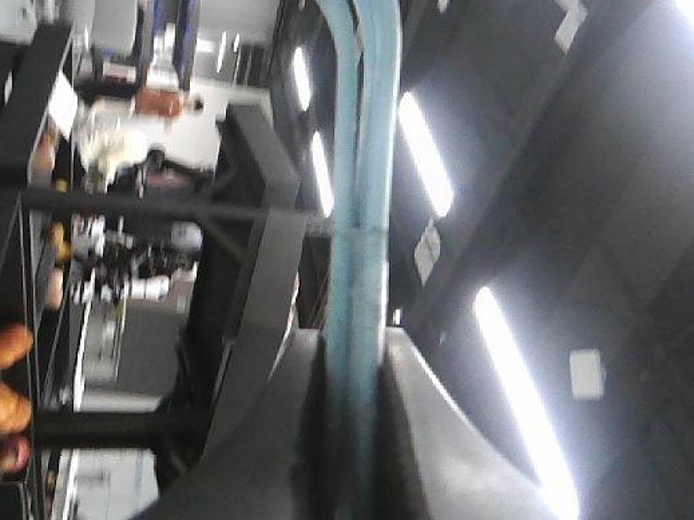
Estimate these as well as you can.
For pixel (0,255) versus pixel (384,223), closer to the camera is pixel (384,223).
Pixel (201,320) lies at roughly 8 feet from the camera.
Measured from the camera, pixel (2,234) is 5 feet away.
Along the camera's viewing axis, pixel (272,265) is 5 feet out.
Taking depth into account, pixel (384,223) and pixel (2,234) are 5 feet apart.
